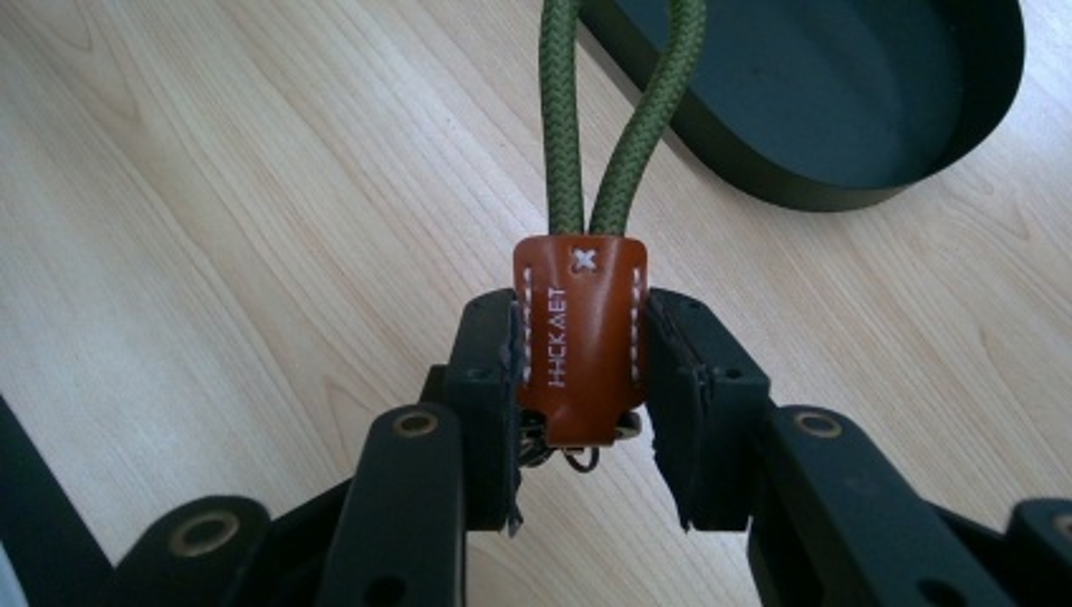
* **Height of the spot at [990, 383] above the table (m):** 0.00
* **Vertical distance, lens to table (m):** 0.22
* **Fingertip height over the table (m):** 0.11
